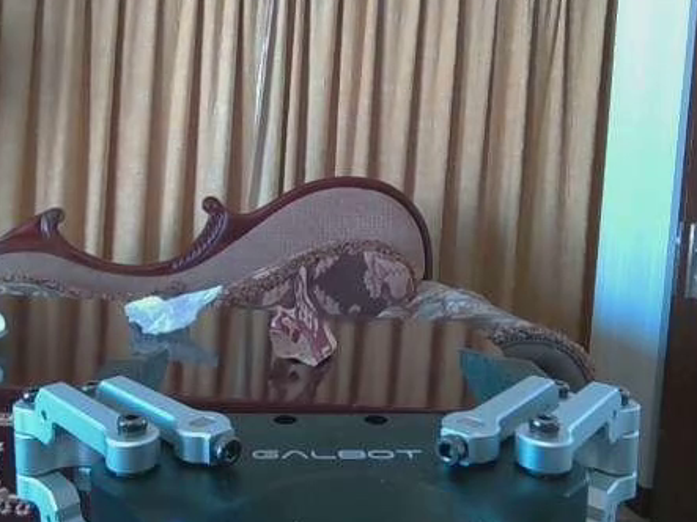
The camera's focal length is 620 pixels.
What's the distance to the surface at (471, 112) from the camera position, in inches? It's 111.7 in away.
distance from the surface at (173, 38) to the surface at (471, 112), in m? About 1.376 m, straight-line.
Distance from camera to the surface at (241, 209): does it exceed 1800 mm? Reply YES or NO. YES.
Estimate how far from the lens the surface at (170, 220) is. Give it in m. Depth: 2.665 m.
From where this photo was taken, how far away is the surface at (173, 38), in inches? Roughly 101.5 in from the viewpoint.
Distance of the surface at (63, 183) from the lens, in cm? 256.8 cm from the camera.
